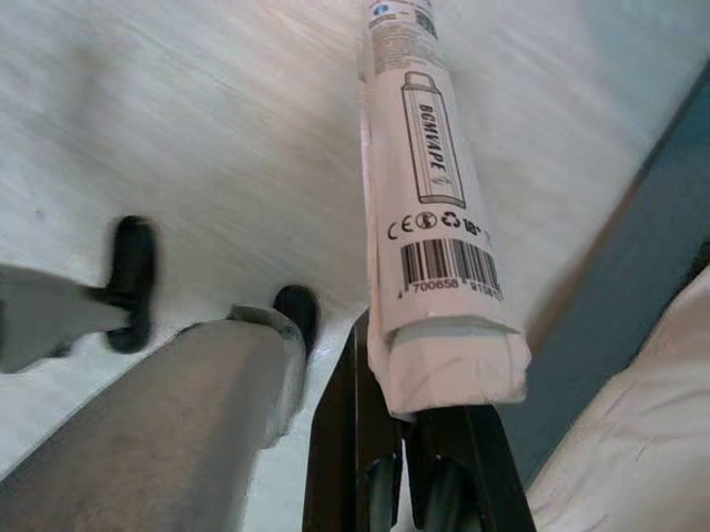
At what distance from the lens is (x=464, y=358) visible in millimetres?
69

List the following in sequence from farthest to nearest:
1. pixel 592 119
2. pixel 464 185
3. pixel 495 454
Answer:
pixel 592 119 > pixel 464 185 > pixel 495 454

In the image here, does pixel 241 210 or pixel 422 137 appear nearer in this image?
pixel 422 137

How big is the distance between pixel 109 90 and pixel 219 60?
159mm

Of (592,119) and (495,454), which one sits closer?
(495,454)

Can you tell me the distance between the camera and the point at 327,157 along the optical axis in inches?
24.41

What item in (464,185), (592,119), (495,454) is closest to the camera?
(495,454)

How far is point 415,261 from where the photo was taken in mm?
80

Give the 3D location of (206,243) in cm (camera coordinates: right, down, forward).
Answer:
(-21.2, -2.4, 64.0)

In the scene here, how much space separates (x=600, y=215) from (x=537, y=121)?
0.157 metres

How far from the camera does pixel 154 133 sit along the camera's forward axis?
0.626 meters

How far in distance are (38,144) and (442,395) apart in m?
0.745

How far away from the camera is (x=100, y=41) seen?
2.033 feet

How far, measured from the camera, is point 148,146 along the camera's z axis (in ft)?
2.056

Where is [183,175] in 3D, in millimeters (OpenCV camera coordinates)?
(-242, -119, 631)

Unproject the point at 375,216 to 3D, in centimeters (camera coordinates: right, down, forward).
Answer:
(0.4, -0.9, 9.5)

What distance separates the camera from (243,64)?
61.8 centimetres

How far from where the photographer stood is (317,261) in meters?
0.635

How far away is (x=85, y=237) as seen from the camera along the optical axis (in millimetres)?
637

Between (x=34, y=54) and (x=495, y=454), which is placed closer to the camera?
(x=495, y=454)

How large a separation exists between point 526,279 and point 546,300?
0.040 meters

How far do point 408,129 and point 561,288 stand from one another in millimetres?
587

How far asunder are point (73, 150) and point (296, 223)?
0.329 meters
